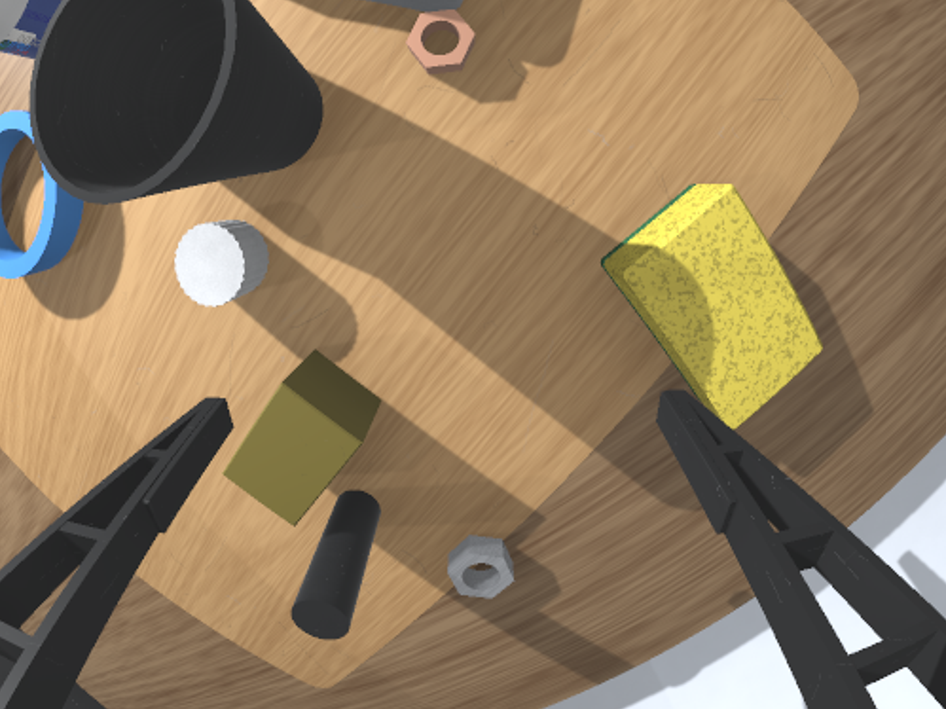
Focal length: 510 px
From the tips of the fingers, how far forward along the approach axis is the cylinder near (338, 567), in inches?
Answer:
I'd say 1.5 inches.
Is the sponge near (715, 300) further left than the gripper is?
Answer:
no
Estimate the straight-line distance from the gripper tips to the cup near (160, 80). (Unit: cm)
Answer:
16.7 centimetres from the fingertips.
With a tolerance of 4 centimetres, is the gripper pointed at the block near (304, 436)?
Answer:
no
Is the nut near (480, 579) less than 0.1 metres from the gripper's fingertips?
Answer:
no
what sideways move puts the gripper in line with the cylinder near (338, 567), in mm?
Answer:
About 50 millimetres left.
